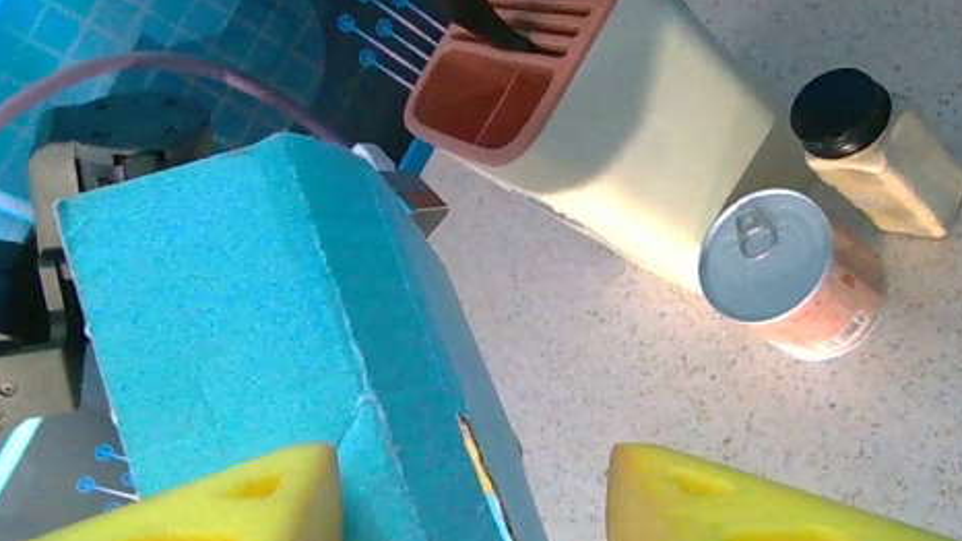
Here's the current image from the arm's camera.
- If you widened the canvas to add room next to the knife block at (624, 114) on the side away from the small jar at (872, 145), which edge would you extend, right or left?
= left
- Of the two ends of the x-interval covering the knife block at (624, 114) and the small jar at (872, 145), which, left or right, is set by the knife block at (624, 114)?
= left
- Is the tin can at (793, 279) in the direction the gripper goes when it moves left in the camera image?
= no
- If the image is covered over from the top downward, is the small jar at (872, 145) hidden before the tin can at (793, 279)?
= yes
